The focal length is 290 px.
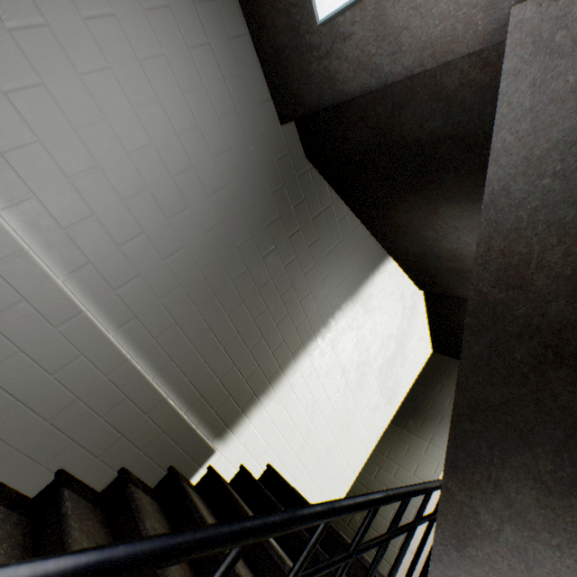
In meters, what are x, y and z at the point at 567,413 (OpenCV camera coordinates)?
(1.08, 0.48, 1.12)

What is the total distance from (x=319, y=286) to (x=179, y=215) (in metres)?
1.52

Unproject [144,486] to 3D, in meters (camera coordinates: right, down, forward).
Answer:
(-0.96, 1.32, 1.93)

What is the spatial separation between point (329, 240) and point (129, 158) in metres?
1.84

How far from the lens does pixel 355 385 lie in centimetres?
369

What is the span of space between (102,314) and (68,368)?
0.33 metres

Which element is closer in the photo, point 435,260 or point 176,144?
point 176,144

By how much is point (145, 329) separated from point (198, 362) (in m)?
0.48

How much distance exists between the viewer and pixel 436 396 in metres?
4.61

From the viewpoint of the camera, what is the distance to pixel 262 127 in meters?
2.18

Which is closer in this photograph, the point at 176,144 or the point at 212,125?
the point at 176,144

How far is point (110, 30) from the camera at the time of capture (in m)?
1.49

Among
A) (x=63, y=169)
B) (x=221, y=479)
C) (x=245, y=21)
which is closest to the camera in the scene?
(x=63, y=169)

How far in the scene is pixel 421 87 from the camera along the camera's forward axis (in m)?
1.65

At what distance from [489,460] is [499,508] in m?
0.22

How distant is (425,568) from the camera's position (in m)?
1.77

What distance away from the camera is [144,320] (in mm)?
1828

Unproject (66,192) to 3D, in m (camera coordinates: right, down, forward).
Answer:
(-1.13, -0.49, 1.47)

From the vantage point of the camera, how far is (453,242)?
9.27 feet

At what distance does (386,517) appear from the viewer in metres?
3.61

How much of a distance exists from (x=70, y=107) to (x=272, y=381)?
235 cm

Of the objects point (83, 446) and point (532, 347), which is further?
point (83, 446)

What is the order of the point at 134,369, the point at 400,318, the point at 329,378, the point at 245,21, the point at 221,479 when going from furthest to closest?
the point at 400,318 → the point at 329,378 → the point at 221,479 → the point at 245,21 → the point at 134,369
